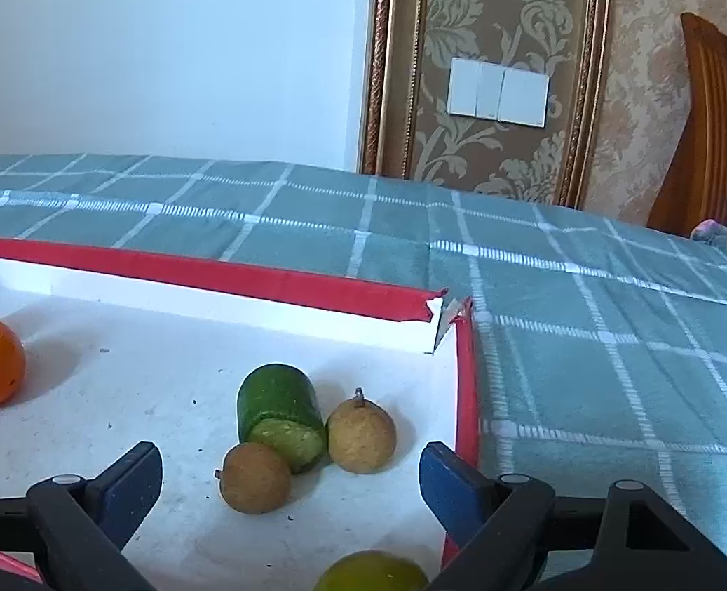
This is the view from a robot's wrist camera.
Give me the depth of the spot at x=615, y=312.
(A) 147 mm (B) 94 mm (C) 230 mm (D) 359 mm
D
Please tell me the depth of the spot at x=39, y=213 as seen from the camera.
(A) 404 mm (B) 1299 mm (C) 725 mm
A
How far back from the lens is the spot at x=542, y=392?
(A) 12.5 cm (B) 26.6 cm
B
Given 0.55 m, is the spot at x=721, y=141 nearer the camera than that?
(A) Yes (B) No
B
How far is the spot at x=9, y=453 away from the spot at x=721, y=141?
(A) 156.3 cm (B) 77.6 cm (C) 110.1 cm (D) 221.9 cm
C
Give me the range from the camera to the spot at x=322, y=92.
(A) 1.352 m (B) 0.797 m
B
